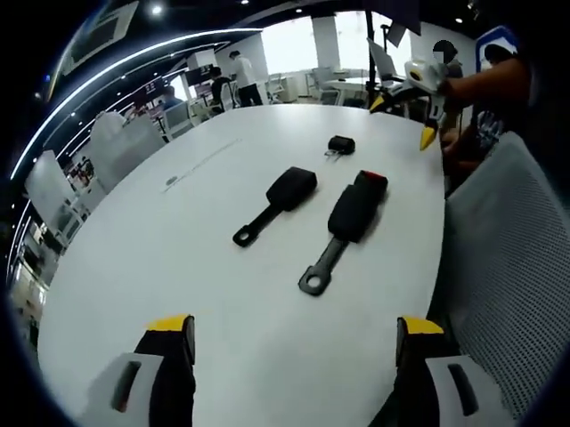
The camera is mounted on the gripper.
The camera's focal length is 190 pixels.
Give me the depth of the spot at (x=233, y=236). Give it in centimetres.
Roughly 25.0 centimetres.

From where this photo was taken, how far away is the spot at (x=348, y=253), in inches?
I'd say 8.5 inches.

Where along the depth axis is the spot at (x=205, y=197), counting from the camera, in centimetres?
The depth is 33.7 centimetres.

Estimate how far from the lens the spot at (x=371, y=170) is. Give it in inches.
I'd estimate 12.6 inches.

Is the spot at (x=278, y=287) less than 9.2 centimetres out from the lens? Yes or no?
No.

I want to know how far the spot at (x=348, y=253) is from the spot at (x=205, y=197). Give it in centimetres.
~28.1 centimetres

